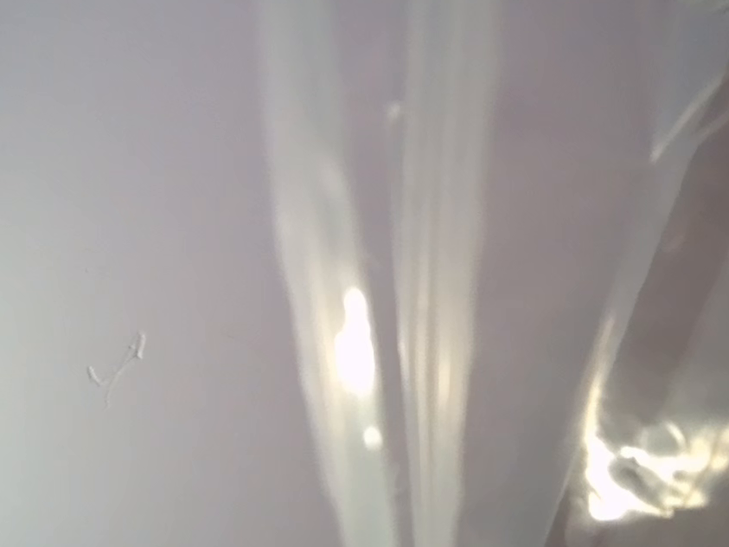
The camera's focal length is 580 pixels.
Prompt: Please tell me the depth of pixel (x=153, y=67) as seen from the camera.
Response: 38.8 centimetres

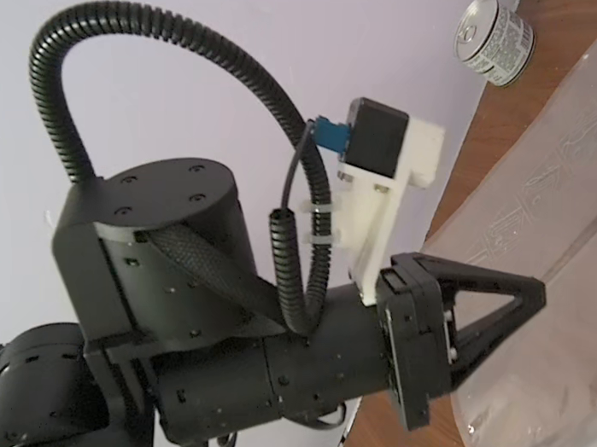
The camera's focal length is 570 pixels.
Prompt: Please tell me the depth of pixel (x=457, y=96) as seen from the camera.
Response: 74.6 centimetres

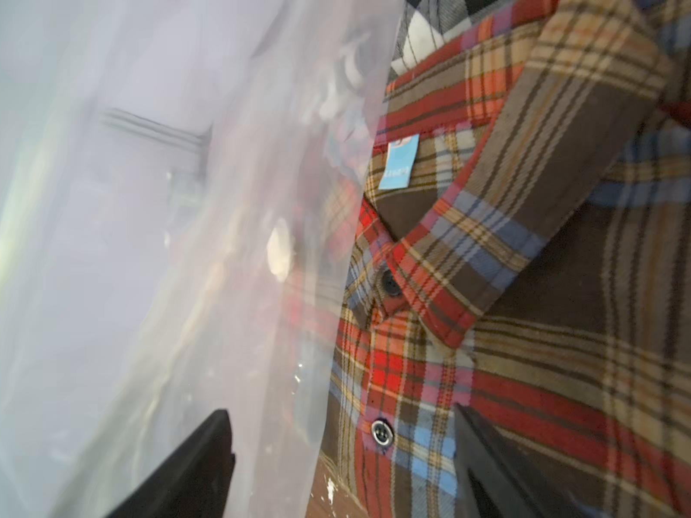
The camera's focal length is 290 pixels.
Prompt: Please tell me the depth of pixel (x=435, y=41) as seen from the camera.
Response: 17.7 centimetres

